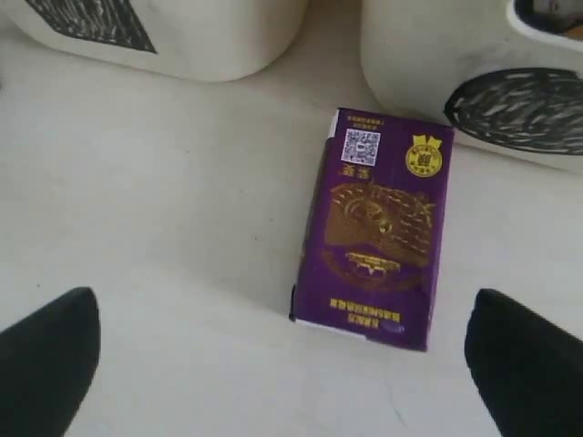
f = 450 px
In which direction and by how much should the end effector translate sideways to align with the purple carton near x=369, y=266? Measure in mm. 31 mm right
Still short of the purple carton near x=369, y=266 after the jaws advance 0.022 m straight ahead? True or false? true
